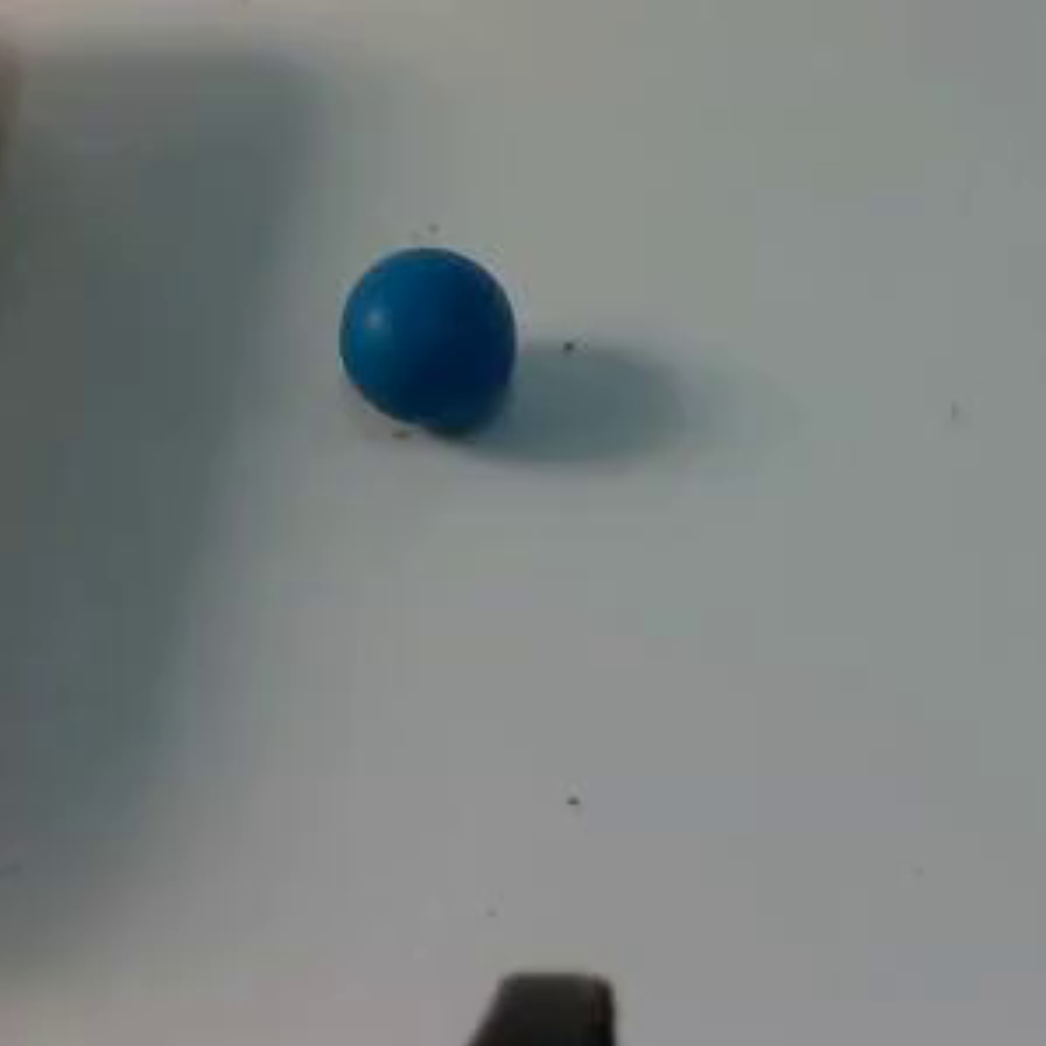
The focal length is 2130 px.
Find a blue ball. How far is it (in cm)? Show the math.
Pixel: (432, 313)
Endpoints: (343, 312), (511, 362)
Size in the image = √((511 - 343)² + (362 - 312)²) = 175 px
Real size ≈ 4.1 cm
Depth = focal length × real size / size in the image = 2130 × 4.1 / 175 = 49.9 cm
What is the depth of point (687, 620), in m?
0.485
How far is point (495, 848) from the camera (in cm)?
44.6
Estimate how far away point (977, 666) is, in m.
0.473
